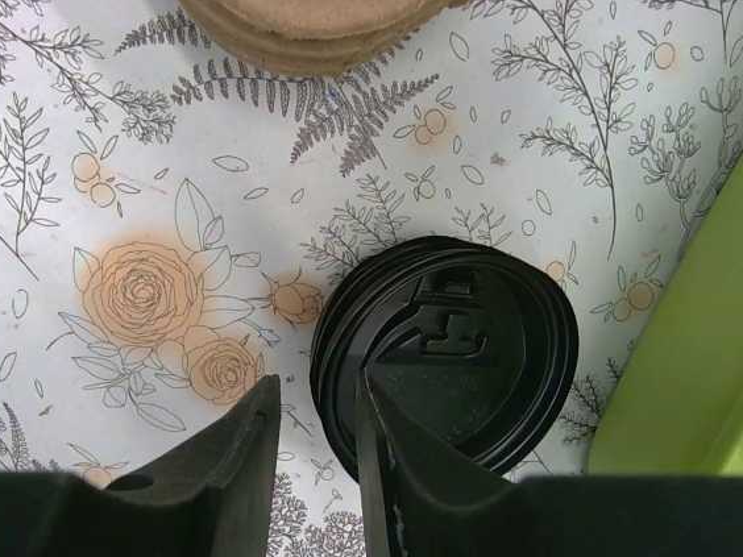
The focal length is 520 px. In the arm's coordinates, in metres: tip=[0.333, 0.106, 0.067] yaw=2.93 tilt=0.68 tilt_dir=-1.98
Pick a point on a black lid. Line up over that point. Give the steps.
Black lid: pixel (460, 328)
Where the gripper would land: (303, 354)
Error right in the picture ≈ 0.054 m
Error up in the picture ≈ 0.010 m
Picture right, in the arm's axes = (cos(yaw), sin(yaw)) = (cos(2.93), sin(2.93)) = (-0.978, 0.210)
Picture up, in the arm's axes = (-sin(yaw), cos(yaw)) = (-0.210, -0.978)
Move = error right × picture right + error up × picture up = 0.054 × (-0.978, 0.210) + 0.010 × (-0.210, -0.978) = (-0.055, 0.002) m
Target = tip + move = (0.333, 0.106) + (-0.055, 0.002) = (0.278, 0.108) m
Length of the move = √((-0.055)² + 0.002²) = 0.055 m
Lined up to begin with (within 0.02 m)? 0.055 ≥ 0.02, so no
